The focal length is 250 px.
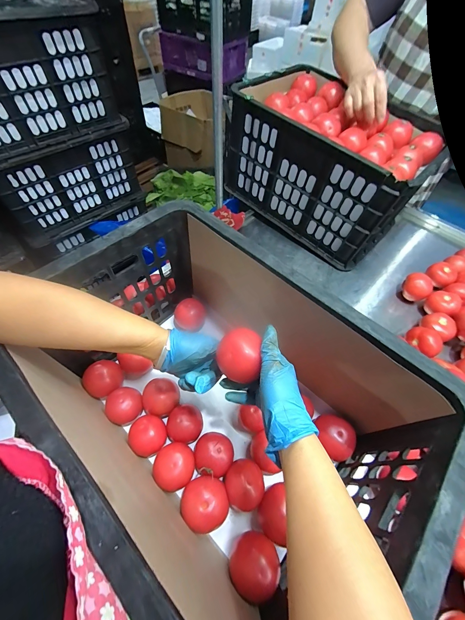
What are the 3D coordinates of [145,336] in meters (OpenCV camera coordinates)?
(-0.113, 0.035, 0.329)

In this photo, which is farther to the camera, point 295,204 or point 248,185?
point 248,185

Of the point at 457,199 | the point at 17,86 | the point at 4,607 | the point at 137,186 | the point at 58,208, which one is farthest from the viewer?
the point at 457,199

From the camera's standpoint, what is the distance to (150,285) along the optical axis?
474mm

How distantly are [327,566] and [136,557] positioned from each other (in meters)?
0.14

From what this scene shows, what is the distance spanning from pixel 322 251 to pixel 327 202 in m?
0.14

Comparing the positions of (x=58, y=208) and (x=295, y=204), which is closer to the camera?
(x=295, y=204)

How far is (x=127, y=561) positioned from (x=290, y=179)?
74.1 centimetres

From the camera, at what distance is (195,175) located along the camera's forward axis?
52.33 inches

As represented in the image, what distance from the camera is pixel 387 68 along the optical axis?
0.69 metres

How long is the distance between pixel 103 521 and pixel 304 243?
2.382ft

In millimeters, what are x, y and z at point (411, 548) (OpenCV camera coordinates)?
(143, 190, 201)

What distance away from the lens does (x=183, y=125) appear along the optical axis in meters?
1.55

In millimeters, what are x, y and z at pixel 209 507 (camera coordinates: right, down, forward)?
(-32, 281, 358)

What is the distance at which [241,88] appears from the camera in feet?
2.05

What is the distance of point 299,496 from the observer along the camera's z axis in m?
0.20

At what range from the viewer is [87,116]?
80.4 cm

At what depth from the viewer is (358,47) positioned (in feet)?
2.17

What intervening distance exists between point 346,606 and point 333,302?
260 mm

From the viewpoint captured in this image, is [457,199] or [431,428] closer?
[431,428]

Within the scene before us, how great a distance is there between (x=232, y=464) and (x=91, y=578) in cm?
26.0

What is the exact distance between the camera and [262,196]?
75.5cm

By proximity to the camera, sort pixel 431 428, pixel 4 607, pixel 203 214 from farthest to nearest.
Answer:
pixel 203 214
pixel 431 428
pixel 4 607
